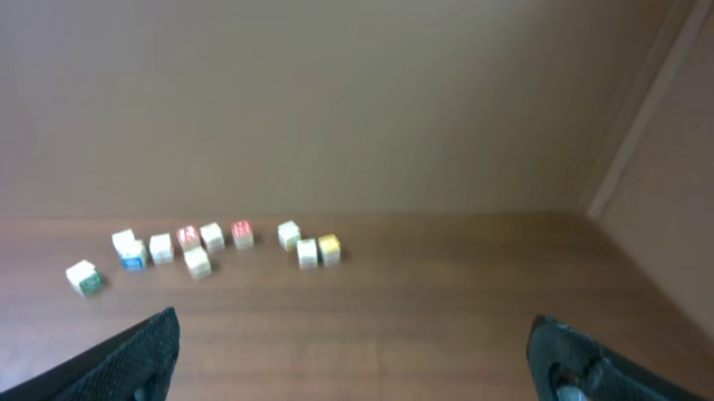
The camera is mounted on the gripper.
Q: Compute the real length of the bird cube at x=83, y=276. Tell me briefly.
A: Along its longest axis, the bird cube at x=83, y=276 measures 53 mm.
